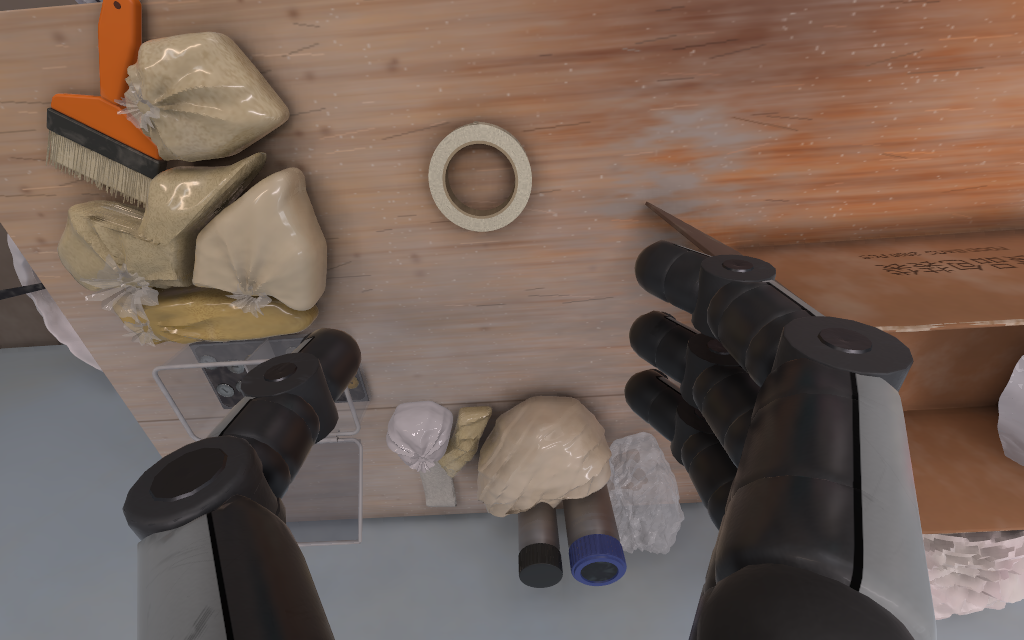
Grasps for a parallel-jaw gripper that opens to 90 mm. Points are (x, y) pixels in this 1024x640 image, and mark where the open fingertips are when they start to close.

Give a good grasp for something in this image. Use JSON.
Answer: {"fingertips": [[422, 156], [459, 169]]}

